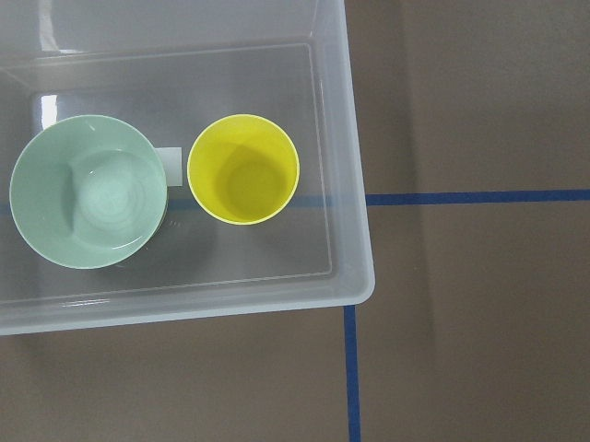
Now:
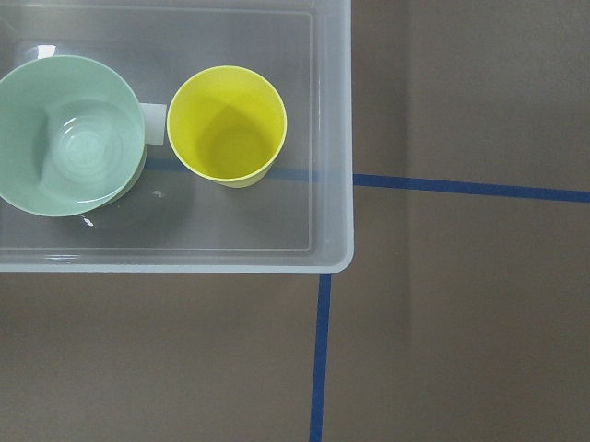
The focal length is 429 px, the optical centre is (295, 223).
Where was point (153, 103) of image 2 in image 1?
[168, 146]
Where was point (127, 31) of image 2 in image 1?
[136, 80]
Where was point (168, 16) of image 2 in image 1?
[173, 61]
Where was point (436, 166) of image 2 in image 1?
[444, 179]
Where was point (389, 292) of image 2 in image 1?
[410, 305]
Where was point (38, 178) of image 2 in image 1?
[70, 230]
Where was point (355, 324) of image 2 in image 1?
[380, 338]
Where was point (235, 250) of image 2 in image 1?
[260, 278]
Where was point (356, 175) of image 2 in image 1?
[367, 196]
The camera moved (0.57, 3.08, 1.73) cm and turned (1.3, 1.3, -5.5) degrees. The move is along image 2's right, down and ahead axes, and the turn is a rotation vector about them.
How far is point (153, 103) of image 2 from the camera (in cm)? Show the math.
Same point in image 1: (168, 146)
Lens distortion: small
Corrected for the turn = (168, 146) rotated by (-1.3, -1.3, 5.5) degrees = (165, 143)
Shift in y = 143 - 103 = 40 px
Pixels from centre = 143 - 223 = -80 px
Depth = (focal length · move down - pixels from centre · move ahead) / shift = (429 · 3.08 - (-80) · 1.73) / 40 = (1321.32 - (-138.4)) / 40 = 1459.72 / 40 = 36.5 cm
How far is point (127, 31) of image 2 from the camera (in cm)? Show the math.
Same point in image 1: (136, 80)
Lens distortion: small
Corrected for the turn = (136, 80) rotated by (-1.3, -1.3, 5.5) degrees = (140, 75)
Shift in y = 75 - 31 = 44 px
Pixels from centre = 75 - 223 = -148 px
Depth = (focal length · move down - pixels from centre · move ahead) / shift = (429 · 3.08 - (-148) · 1.73) / 44 = (1321.32 - (-256.04)) / 44 = 1577.36 / 44 = 35.8 cm
